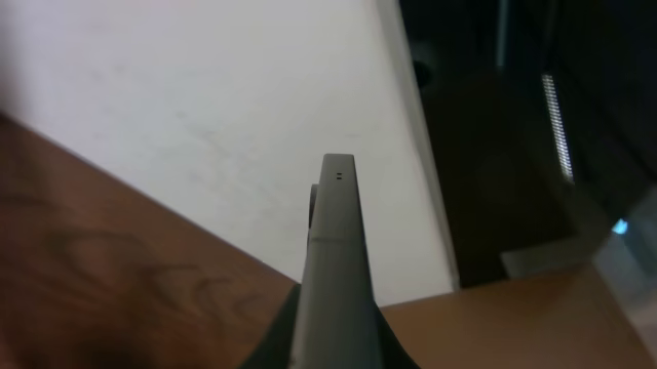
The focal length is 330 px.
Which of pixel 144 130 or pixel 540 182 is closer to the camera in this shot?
pixel 144 130

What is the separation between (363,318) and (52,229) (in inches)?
15.18

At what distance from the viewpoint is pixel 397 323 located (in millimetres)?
1116

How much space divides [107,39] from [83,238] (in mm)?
211

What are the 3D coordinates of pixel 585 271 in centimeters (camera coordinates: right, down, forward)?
(75.2, 25.4, 97.6)

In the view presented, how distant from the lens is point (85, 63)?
0.284 m

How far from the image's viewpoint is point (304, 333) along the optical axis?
58 mm

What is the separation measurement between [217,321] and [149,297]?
136 mm

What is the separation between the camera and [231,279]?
1.898ft

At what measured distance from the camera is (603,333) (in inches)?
34.96

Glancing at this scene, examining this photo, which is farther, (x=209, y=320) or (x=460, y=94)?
(x=209, y=320)

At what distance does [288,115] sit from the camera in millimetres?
363

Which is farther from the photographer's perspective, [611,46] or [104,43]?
[611,46]

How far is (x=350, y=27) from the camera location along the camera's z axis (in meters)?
0.287

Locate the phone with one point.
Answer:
[337,267]

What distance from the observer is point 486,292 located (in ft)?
3.462

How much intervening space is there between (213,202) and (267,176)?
10.2 cm

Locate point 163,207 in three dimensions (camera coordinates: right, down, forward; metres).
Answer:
(-0.240, 0.032, 0.475)
